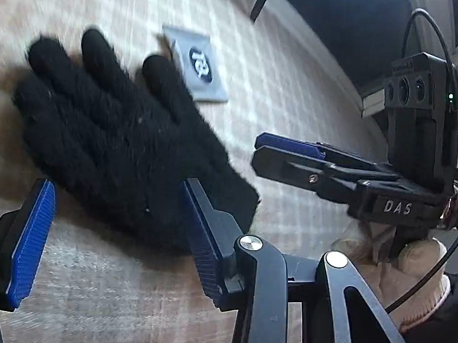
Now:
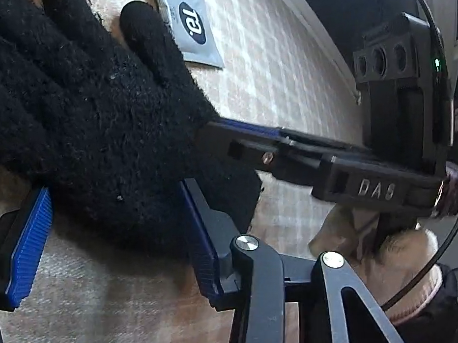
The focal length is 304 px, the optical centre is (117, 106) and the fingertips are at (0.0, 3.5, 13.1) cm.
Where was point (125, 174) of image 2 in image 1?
[151, 193]
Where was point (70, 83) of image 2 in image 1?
[110, 127]
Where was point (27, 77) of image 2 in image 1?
[79, 124]
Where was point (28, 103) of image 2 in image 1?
[82, 144]
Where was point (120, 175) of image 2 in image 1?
[147, 193]
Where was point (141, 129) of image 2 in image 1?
[162, 158]
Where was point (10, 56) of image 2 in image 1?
[67, 109]
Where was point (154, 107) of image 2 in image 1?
[171, 140]
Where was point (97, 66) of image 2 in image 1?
[128, 112]
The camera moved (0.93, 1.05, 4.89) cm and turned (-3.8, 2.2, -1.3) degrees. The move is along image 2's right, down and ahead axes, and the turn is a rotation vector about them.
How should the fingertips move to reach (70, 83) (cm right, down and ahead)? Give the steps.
Same point in image 1: (110, 127)
Lens distortion: small
With the camera's turn undone = (110, 127) rotated by (3.8, -2.2, 1.3) degrees = (98, 107)
Disparity in x = 98 - 70 = 28 px
Pixels from centre = 98 - 117 = -19 px
Depth = (focal length × move right - pixels from centre × move ahead) / disparity = (304 × 0.93 - (-19) × 4.89) / 28 = (282.72 - (-92.91)) / 28 = 375.63 / 28 = 13.4 cm
Right of the camera = (x - centre x) × depth / focal length = (70 - 117) × 13.4 / 304 = -2.1 cm
Down from the camera = (y - centre y) × depth / focal length = (83 - 106) × 13.4 / 304 = -1.0 cm
From the fingertips = (right, down, depth) - fingertips = (-2.1, -1.0, 13.4) - (0.0, 3.5, 13.1) = (-2.1, -4.5, 0.3) cm
Would the fingertips close on that exact spot? no
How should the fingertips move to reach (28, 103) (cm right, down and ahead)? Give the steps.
Same point in image 1: (82, 144)
Lens distortion: small
With the camera's turn undone = (82, 144) rotated by (3.8, -2.2, 1.3) degrees = (70, 123)
Disparity in x = 70 - 28 = 42 px
Pixels from centre = 70 - 117 = -47 px
Depth = (focal length × move right - pixels from centre × move ahead) / disparity = (304 × 0.93 - (-47) × 4.89) / 42 = (282.72 - (-229.83)) / 42 = 512.55 / 42 = 12.2 cm
Right of the camera = (x - centre x) × depth / focal length = (28 - 117) × 12.2 / 304 = -3.6 cm
Down from the camera = (y - centre y) × depth / focal length = (103 - 106) × 12.2 / 304 = -0.1 cm
From the fingertips = (right, down, depth) - fingertips = (-3.6, -0.1, 12.2) - (0.0, 3.5, 13.1) = (-3.6, -3.6, -0.9) cm
Would the fingertips close on that exact spot? no
